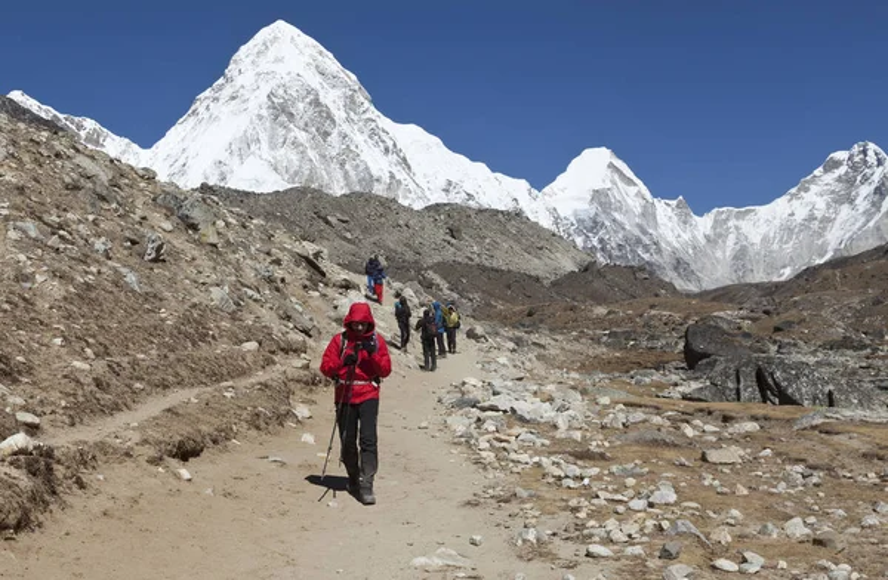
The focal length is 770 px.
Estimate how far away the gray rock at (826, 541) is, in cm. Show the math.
Opposite edges: (812, 536), (845, 544)
Actual span ≈ 36.5 cm
Apparent span = √((845 - 812)² + (544 - 536)²) = 34 px
Distance from the camera = focal length × actual span / apparent span = 770 × 36.5 / 34 = 826.6 cm
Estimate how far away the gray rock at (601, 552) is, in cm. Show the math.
Opposite edges: (585, 553), (614, 553)
Actual span ≈ 29.3 cm
Apparent span = 614 - 585 = 29 px
Distance from the camera = focal length × actual span / apparent span = 770 × 29.3 / 29 = 778.0 cm
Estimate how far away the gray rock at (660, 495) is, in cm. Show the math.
Opposite edges: (648, 498), (677, 498)
Actual span ≈ 37.2 cm
Apparent span = 677 - 648 = 29 px
Distance from the camera = focal length × actual span / apparent span = 770 × 37.2 / 29 = 987.7 cm
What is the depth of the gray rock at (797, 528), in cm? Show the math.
Opposite edges: (789, 519), (803, 539)
Actual span ≈ 27.1 cm
Apparent span = √((803 - 789)² + (539 - 519)²) = 24 px
Distance from the camera = focal length × actual span / apparent span = 770 × 27.1 / 24 = 869.5 cm
